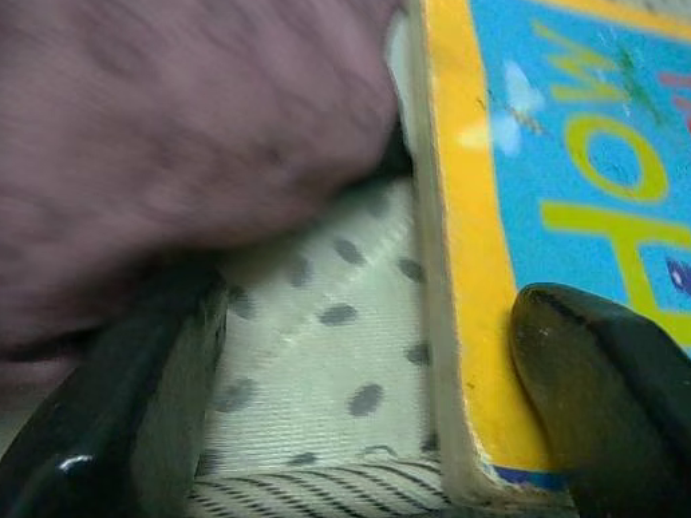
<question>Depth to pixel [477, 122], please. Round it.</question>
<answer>13 cm.</answer>
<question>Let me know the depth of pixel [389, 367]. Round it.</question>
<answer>It's roughly 11 cm from the lens.</answer>
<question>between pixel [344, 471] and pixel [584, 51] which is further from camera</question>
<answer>The farther one is pixel [584, 51].</answer>
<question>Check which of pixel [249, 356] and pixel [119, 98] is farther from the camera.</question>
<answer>Pixel [249, 356] is the more distant one.</answer>
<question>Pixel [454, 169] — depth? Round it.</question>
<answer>12 cm from the camera.</answer>
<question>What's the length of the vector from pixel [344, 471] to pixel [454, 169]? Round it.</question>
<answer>The distance is about 7 cm.</answer>
